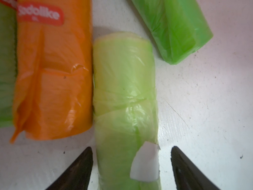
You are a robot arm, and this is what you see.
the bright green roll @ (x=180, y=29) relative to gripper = right: 40 millimetres; up: 92 millimetres; forward: 34 millimetres
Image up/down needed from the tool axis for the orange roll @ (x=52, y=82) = up
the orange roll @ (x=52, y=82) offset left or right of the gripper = left: 46 millimetres
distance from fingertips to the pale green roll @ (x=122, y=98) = 55 millimetres
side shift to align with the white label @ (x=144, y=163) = right: 9 millimetres
